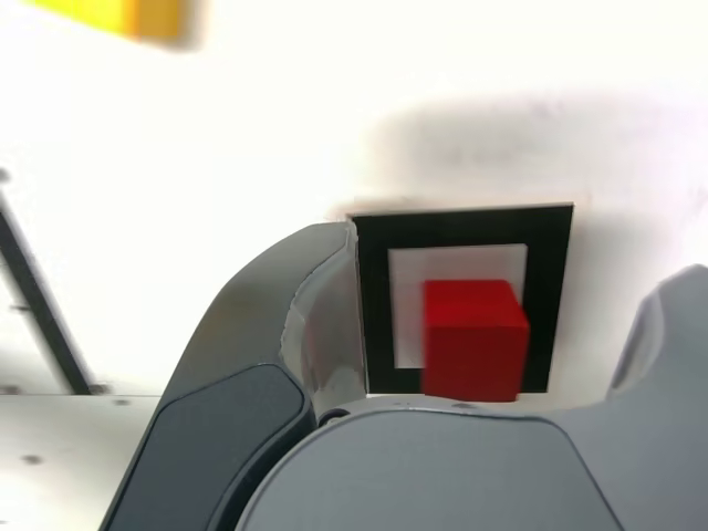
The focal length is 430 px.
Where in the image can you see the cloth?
I don't see the cloth anywhere in the frame.
Are the camera and point (581, 209) more than 30 cm apart? True or false?
False
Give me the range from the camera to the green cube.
I don't see any green cube in this image.
Point to the yellow cube, then give the depth in centimetres.
(142, 19), 13.9 cm
Estimate depth: the red cube.
Depth: 17.5 cm.
